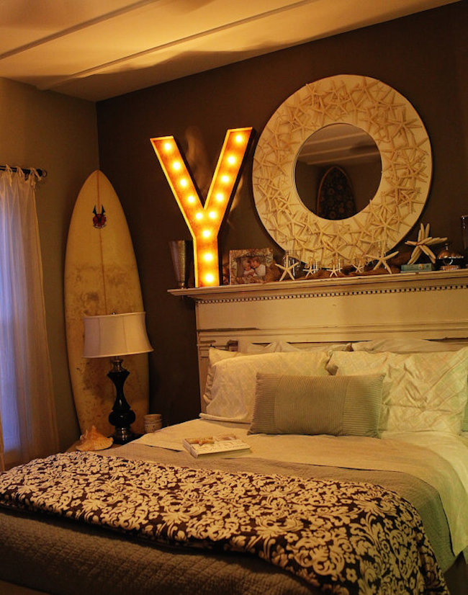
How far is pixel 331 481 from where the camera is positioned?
2.13 meters

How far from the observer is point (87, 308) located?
167 inches

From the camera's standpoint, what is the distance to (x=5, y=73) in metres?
3.93

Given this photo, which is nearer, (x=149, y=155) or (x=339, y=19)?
(x=339, y=19)

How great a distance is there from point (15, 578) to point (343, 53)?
2991 millimetres

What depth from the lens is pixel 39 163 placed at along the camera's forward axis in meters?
4.18

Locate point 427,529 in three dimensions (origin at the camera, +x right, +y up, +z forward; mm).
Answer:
(622, -747, 2125)

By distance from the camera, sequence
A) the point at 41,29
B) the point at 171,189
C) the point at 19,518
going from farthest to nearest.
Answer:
1. the point at 171,189
2. the point at 41,29
3. the point at 19,518

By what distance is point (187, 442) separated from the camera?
110 inches

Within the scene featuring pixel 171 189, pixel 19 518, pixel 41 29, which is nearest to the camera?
pixel 19 518

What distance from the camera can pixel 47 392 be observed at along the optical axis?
13.1 feet

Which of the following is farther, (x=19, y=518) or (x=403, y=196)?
(x=403, y=196)

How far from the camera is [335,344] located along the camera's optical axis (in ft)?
11.6

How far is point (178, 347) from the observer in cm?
430

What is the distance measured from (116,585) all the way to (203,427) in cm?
140

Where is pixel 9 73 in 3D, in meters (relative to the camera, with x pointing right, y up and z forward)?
(-1.34, 1.33, 3.93)

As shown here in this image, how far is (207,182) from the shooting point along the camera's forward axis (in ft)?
13.5

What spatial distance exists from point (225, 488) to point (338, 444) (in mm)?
709

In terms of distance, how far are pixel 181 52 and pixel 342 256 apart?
1.50 m

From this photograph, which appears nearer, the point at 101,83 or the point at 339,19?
the point at 339,19

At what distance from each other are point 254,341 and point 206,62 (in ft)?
5.58

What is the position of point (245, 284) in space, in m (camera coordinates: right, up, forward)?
(0.07, 0.08, 3.82)

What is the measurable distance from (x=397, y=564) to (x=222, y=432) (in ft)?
4.56
